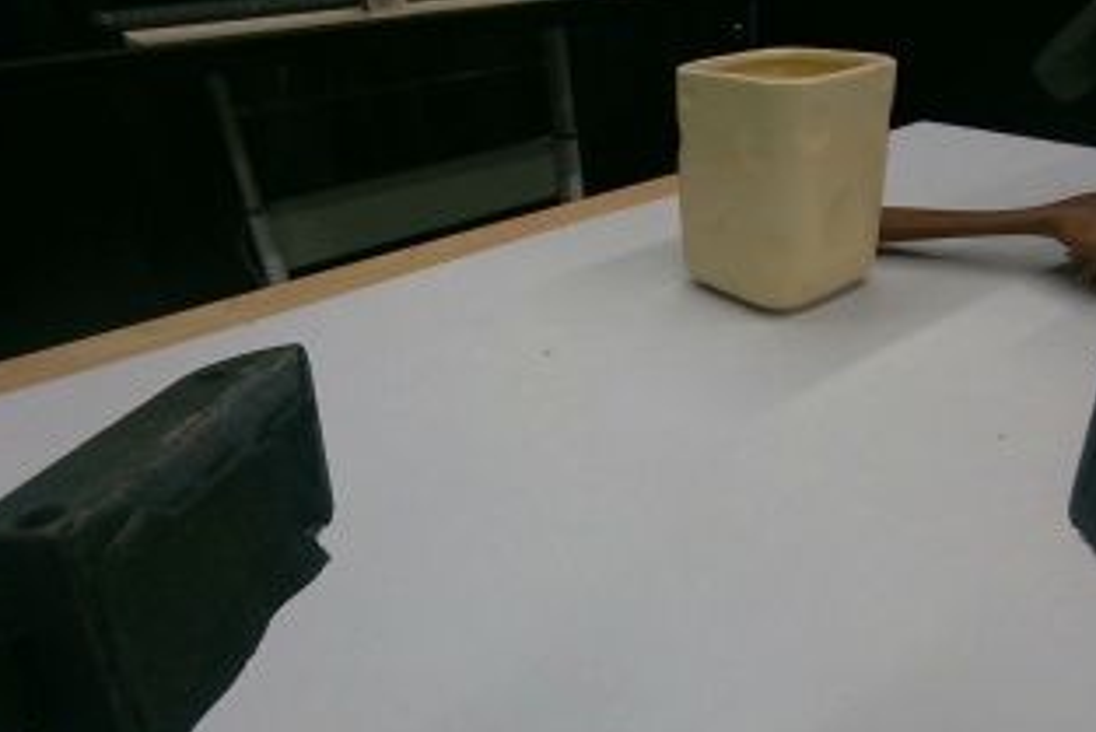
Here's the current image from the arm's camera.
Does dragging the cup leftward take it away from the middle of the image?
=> no
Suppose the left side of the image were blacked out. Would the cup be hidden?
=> no
